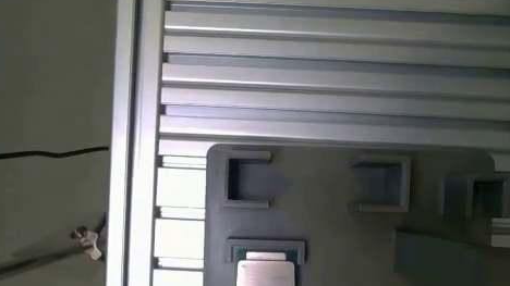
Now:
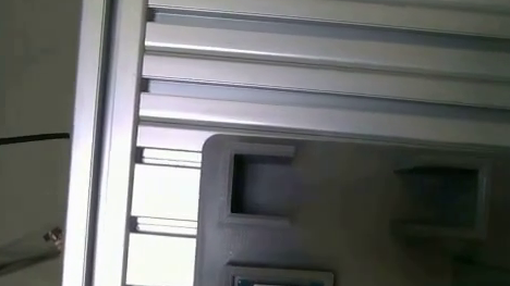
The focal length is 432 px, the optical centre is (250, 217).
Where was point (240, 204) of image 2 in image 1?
[236, 194]
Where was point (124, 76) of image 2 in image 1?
[148, 103]
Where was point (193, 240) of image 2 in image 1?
[202, 223]
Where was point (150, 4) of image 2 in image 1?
[165, 50]
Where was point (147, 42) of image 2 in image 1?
[164, 78]
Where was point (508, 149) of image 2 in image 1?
[434, 146]
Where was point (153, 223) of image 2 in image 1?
[172, 211]
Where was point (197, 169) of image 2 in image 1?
[204, 169]
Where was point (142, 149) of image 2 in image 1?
[162, 156]
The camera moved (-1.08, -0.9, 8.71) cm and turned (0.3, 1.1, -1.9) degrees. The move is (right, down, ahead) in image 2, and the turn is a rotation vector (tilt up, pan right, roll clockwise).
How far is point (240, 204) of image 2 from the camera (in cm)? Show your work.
Match in image 1: (236, 194)
Lens distortion: small
Corrected for the turn = (236, 194) rotated by (-0.3, -1.1, 1.9) degrees = (228, 196)
Shift in x = 228 - 240 = -12 px
Pixels from centre = 228 - 250 = -22 px
Depth = (focal length * move right - pixels from centre * move ahead) / shift = (432 * (-1.08) - (-22) * 8.71) / (-12) = (-466.56 - (-191.62)) / (-12) = -274.94 / (-12) = 22.9 cm
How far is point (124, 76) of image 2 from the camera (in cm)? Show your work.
Match in image 1: (148, 103)
Lens distortion: small
Corrected for the turn = (148, 103) rotated by (-0.3, -1.1, 1.9) degrees = (143, 101)
Shift in y = 101 - 76 = 25 px
Pixels from centre = 101 - 217 = -116 px
Depth = (focal length * move down - pixels from centre * move ahead) / shift = (432 * (-0.9) - (-116) * 8.71) / 25 = (-388.8 - (-1010.36)) / 25 = 621.56 / 25 = 24.9 cm
